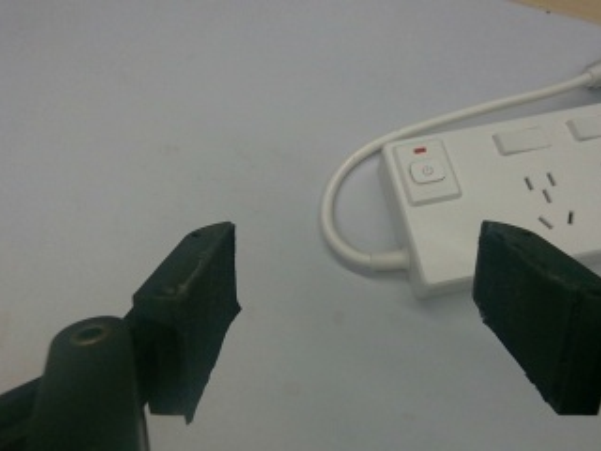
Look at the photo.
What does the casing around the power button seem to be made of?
Hard white plastic
Out of point x=425, y=194 and point x=314, y=134, which one is the farther away?
Point x=314, y=134.
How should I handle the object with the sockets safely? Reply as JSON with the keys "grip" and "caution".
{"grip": "Hold it by its plastic body, not by the cable", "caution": "Unplug it from the wall before moving it and keep the sockets dry"}
Report the depth value at the white power strip seen at x=579, y=177.
I'd estimate 8.3 inches.
How much is the distance from point x=314, y=134 to the white power strip seen at x=579, y=177?
approx 6.1 inches
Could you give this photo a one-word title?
Electricity
